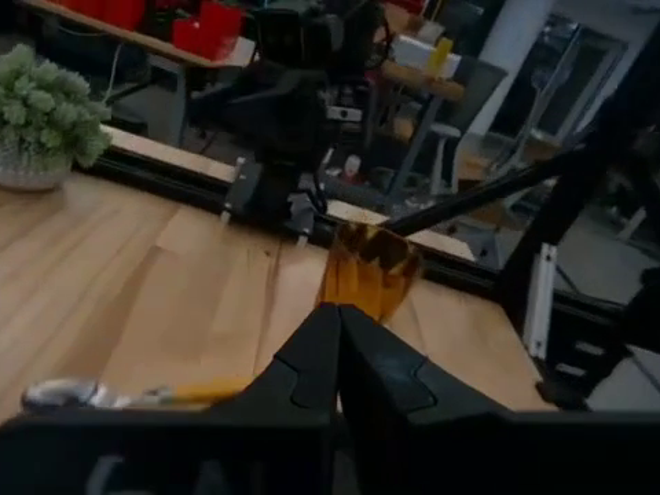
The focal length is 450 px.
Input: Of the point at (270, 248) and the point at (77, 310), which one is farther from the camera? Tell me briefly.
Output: The point at (270, 248), by depth.
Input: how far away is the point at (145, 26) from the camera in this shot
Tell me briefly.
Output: Close to 86.1 in.
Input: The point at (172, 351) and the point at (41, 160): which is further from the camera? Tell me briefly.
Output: The point at (41, 160) sits farther back.
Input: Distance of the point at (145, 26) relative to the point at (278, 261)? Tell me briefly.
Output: Somewhere around 85.3 in.
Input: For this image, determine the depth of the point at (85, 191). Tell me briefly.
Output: Around 21.3 in.
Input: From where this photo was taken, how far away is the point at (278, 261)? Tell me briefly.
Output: Looks like 21.9 in.
